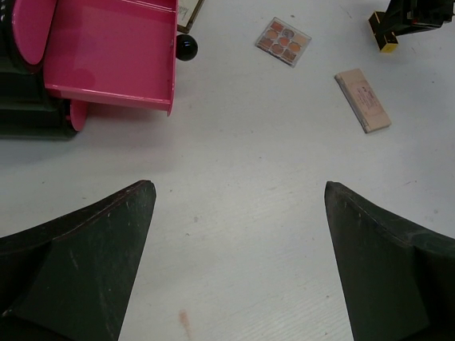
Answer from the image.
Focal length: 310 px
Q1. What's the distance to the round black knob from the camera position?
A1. 35.4 centimetres

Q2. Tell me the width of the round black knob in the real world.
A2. 2.3 centimetres

